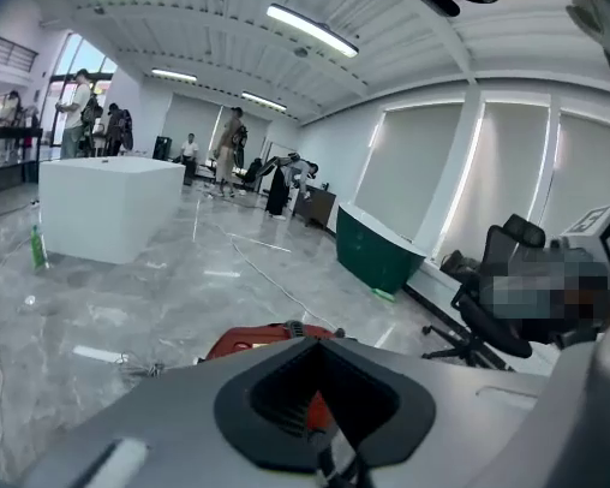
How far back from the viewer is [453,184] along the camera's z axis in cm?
158.7

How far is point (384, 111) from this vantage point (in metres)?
2.67

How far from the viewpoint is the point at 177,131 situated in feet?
15.00

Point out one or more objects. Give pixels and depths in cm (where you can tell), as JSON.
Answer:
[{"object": "white counter", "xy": [107, 204]}, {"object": "green tub", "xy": [383, 253], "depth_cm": 159.4}]

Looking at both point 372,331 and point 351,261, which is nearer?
point 372,331

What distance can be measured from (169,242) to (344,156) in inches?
136.92

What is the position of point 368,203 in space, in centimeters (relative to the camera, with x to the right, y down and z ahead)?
(107.8, -70.1, 295.4)

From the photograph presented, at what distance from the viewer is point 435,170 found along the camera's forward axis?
1.94 metres

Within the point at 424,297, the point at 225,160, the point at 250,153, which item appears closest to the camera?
the point at 424,297

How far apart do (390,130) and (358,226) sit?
6.960 ft

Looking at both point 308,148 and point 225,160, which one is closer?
point 225,160

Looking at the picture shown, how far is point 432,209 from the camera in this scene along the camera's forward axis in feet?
5.87

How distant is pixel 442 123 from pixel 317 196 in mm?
2403

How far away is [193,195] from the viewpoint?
314.0cm

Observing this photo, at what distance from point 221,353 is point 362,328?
1028 millimetres

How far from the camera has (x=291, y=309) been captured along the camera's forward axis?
107.3 cm

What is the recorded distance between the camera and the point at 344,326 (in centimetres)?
105.7

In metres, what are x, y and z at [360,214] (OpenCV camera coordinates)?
(0.750, -0.402, 2.344)
